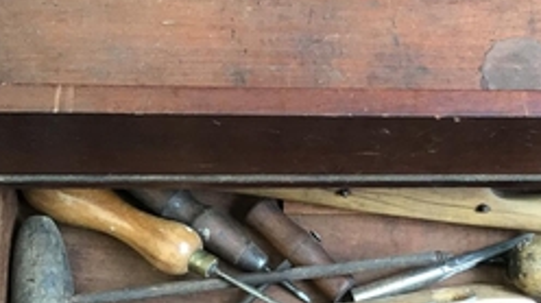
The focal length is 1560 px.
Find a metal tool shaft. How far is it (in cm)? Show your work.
Position in the image: (262, 277)
Opposite edges: (75, 299), (446, 256)
Size in the image = sqrt((446 - 75)**2 + (299 - 256)**2) = 373 px
Physical size ~ 16.3 cm
Depth = focal length * physical size / size in the image = 1560 * 16.3 / 373 = 68.2 cm
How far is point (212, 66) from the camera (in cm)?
68.8
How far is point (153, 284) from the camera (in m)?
0.691
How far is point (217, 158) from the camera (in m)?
0.657
